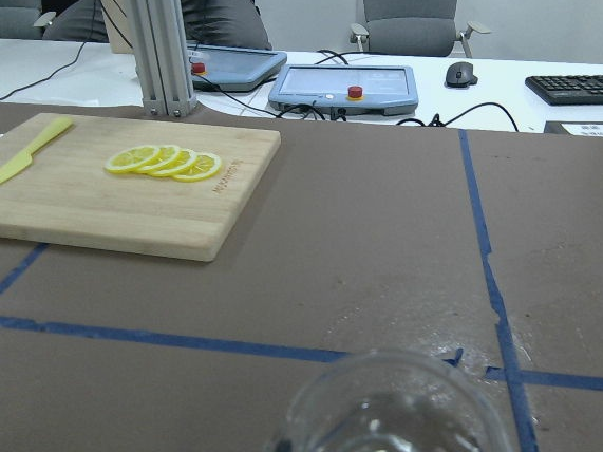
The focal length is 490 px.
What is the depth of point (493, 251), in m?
0.440
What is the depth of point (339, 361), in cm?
33.6
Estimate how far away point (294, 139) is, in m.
0.630
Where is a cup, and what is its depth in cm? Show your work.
Location: (378, 399)
Edges: (293, 400), (487, 400)
Apparent size = 487 - 293 = 194 px
Actual size ~ 12.3 cm
Distance from the camera = focal length * actual size / apparent size = 490 * 12.3 / 194 = 31.1 cm
